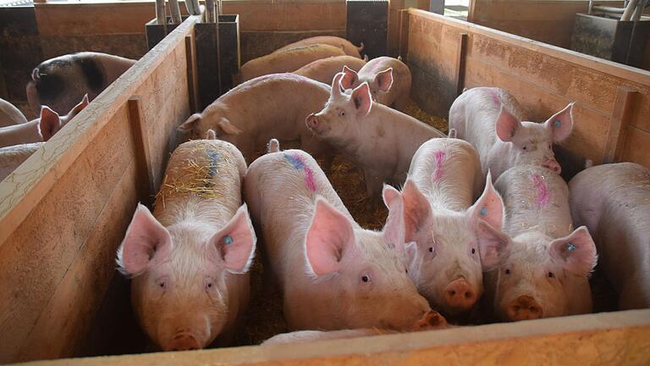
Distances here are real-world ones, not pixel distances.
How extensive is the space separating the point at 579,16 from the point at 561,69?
5153mm

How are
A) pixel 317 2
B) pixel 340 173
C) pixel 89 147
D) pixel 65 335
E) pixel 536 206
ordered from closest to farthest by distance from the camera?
1. pixel 65 335
2. pixel 89 147
3. pixel 536 206
4. pixel 340 173
5. pixel 317 2

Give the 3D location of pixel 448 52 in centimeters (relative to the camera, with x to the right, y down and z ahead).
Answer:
(153, -161, 653)

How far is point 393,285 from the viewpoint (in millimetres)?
2273

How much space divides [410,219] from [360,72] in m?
4.36

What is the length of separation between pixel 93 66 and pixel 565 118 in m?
5.73

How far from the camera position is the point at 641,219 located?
2.96 metres

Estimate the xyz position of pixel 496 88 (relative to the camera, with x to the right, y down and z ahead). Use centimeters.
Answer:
(165, -91, 508)

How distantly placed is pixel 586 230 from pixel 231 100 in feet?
12.4

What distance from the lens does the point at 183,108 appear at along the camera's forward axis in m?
5.42

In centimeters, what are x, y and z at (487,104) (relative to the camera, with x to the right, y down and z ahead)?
(148, -71, 482)

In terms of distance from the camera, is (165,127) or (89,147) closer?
(89,147)

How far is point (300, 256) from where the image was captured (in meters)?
2.77

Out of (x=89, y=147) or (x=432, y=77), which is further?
(x=432, y=77)

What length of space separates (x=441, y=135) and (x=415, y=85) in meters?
3.07

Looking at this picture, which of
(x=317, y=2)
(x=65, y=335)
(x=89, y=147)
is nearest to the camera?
(x=65, y=335)

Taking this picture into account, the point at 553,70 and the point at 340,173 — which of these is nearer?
the point at 553,70

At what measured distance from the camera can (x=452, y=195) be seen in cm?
342

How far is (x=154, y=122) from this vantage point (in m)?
3.89

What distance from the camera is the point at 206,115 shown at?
16.6 feet

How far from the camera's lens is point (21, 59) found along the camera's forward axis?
796 centimetres

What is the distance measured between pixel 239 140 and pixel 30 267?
3.54 metres

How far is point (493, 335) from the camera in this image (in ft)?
4.52
